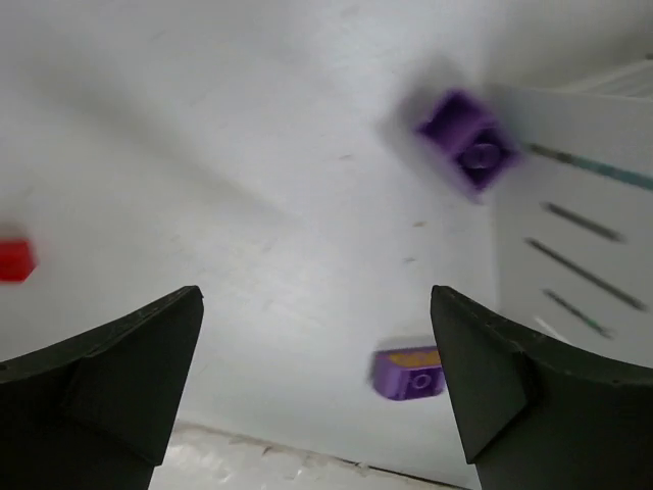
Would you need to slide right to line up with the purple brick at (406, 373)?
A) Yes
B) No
A) Yes
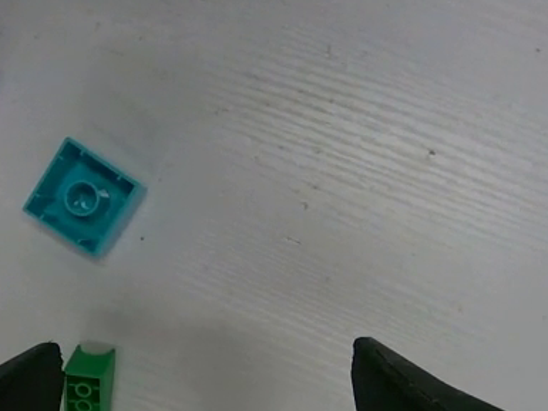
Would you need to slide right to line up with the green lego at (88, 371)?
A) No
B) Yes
A) No
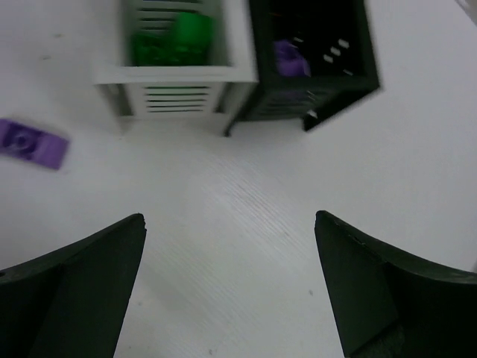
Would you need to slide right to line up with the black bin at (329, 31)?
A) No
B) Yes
B) Yes
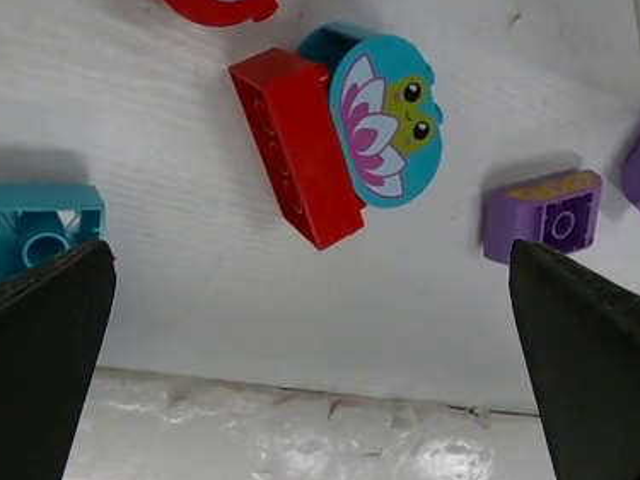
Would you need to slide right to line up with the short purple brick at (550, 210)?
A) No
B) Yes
B) Yes
